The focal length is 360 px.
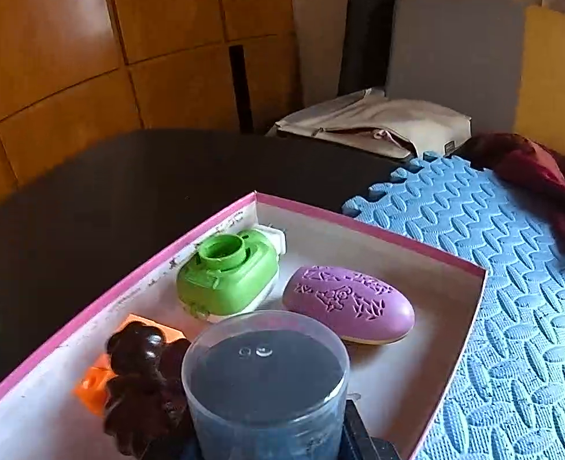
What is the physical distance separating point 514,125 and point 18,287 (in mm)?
1033

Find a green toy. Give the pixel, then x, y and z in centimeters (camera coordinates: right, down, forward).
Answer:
(229, 274), at (-2.9, 2.4, 19.2)

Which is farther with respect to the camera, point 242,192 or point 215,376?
point 242,192

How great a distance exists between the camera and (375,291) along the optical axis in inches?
7.21

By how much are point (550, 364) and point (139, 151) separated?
0.69 m

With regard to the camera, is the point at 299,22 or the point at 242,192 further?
the point at 299,22

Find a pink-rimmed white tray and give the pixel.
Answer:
(58, 448)

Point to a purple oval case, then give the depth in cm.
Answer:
(350, 303), 17.9 cm

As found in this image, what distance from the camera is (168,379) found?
5.23 inches

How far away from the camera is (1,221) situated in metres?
0.52

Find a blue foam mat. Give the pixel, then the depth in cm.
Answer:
(538, 373), 15.8 cm

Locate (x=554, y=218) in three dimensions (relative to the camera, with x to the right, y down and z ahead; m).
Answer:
(0.282, -0.031, 0.294)

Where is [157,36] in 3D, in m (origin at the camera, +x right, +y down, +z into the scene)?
(-0.341, -0.582, 0.879)

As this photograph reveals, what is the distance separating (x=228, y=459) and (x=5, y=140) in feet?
2.91

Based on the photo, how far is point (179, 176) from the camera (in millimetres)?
484

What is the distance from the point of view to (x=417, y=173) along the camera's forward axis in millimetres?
381

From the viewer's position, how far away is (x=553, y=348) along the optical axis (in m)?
0.17

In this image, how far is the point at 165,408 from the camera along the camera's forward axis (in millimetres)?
123

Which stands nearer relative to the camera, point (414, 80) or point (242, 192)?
point (242, 192)

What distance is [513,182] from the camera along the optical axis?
14.50 inches

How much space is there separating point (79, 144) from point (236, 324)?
908mm
